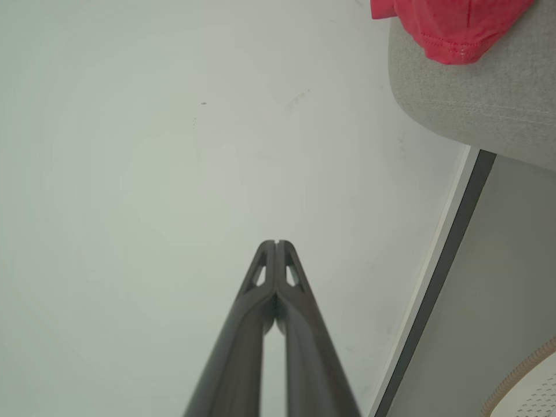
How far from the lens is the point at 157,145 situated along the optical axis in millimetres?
541

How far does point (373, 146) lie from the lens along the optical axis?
570 mm

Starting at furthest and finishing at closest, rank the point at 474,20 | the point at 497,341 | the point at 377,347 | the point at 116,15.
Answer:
the point at 377,347 > the point at 497,341 > the point at 116,15 > the point at 474,20

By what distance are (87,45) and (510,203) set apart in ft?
2.698

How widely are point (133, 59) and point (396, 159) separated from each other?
0.515 m

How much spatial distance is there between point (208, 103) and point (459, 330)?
2.452ft

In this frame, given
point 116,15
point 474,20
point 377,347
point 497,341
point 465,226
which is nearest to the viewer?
point 474,20

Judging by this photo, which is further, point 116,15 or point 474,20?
point 116,15

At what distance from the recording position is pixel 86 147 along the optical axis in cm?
53.2

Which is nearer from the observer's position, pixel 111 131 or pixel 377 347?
pixel 111 131

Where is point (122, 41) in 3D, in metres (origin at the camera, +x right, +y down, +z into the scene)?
(-0.260, -0.277, 0.478)

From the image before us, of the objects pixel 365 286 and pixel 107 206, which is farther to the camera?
pixel 365 286

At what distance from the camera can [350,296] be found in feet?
2.302

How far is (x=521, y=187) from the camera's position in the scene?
0.533m

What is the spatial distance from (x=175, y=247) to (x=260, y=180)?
23.9cm

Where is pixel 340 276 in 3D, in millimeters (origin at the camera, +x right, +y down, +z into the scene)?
(146, 162, 677)

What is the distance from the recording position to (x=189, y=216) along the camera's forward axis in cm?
59.6

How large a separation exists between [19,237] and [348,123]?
2.356ft

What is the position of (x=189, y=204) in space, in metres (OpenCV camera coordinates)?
(-0.188, -0.009, 0.586)

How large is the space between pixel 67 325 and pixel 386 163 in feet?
2.764

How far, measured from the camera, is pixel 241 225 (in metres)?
0.612

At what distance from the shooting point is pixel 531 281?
489mm

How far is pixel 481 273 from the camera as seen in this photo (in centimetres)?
60.5
